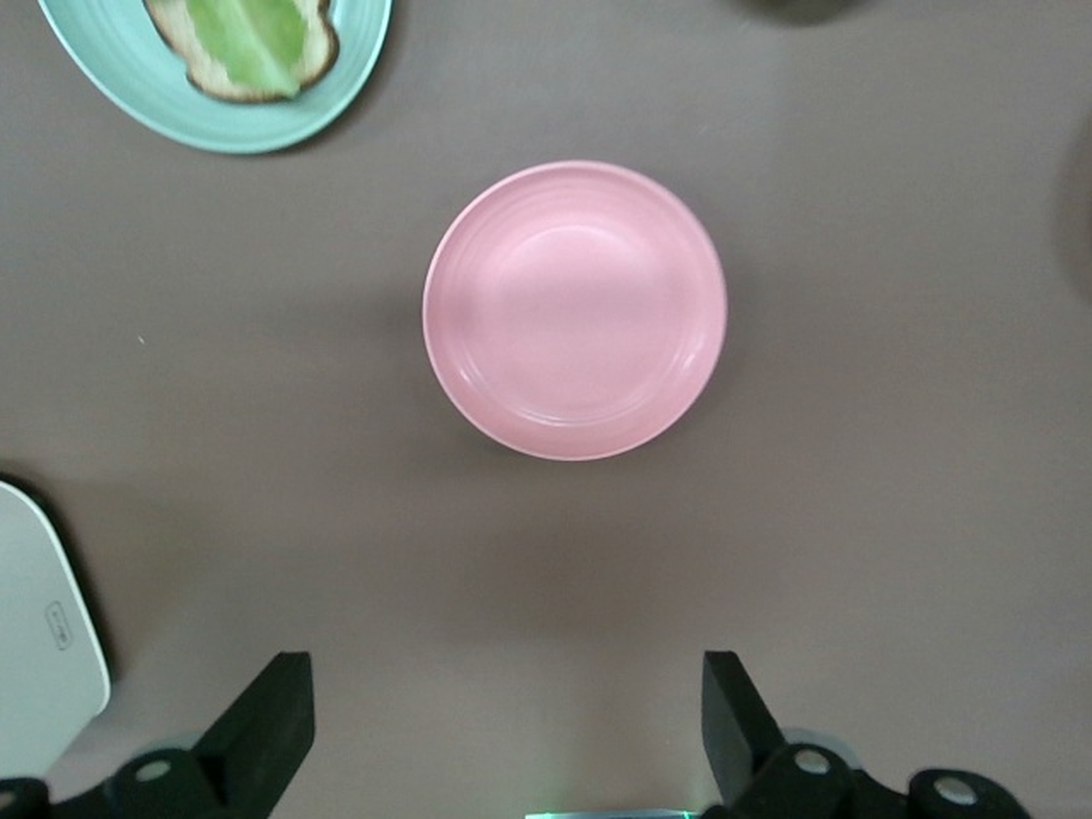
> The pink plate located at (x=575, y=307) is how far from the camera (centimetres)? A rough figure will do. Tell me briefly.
It's roughly 45 centimeters from the lens.
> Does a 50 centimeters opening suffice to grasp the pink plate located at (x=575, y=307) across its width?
Yes
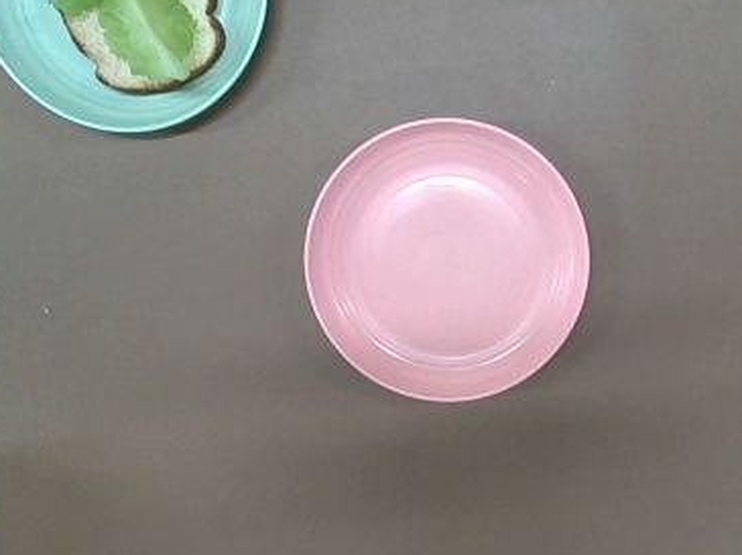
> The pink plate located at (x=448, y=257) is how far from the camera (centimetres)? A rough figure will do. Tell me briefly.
It's roughly 57 centimeters from the lens.
